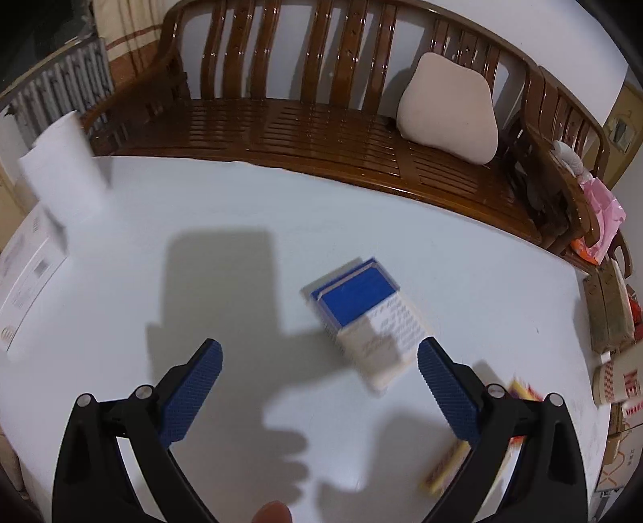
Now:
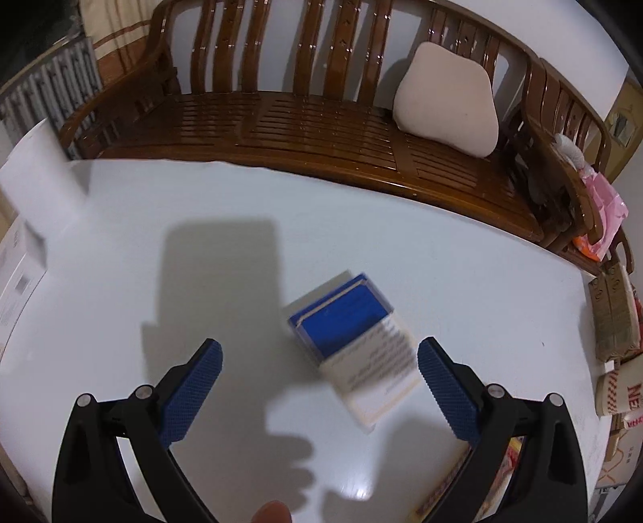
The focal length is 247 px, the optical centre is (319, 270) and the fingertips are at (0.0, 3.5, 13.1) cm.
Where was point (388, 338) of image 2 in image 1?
[396, 311]
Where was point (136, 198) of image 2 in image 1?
[158, 192]
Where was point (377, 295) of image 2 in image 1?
[385, 276]
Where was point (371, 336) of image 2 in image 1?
[382, 309]
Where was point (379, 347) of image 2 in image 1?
[389, 318]
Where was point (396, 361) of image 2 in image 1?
[404, 331]
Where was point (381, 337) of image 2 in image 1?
[390, 310]
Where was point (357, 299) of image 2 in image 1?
[368, 278]
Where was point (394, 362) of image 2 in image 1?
[402, 332]
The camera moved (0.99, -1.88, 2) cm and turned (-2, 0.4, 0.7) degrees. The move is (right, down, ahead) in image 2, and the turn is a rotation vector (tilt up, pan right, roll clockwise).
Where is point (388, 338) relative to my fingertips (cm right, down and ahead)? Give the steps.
In image 1: (396, 311)
Lens distortion: small
Without the rotation = (396, 311) rotated by (2, -0.4, -0.7) degrees = (394, 301)
Disparity in y = 301 − 338 = -37 px
Pixels from centre = 301 − 270 = 31 px
Depth = (focal length × move down − pixels from centre × move ahead) ÷ disparity = (247 × (-1.88) − 31 × 2) ÷ (-37) = (-464.36 − 62) ÷ (-37) = -526.36 ÷ (-37) = 14.2 cm
Right of the camera ≈ 4.2 cm
Down from the camera ≈ 4.1 cm
From the fingertips = (right, down, depth) − fingertips = (4.2, 4.1, 14.2) − (0.0, 3.5, 13.1) = (4.2, 0.6, 1.1) cm
Between the fingers? maybe
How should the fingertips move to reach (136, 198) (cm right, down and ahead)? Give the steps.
In image 1: (158, 192)
Lens distortion: too large to triangulate
Depth ≈ 20.1 cm
Right of the camera ≈ -19.5 cm
Down from the camera ≈ -7.7 cm
From the fingertips = (right, down, depth) − fingertips = (-19.5, -7.7, 20.1) − (0.0, 3.5, 13.1) = (-19.5, -11.2, 7.0) cm
Between the fingers? no
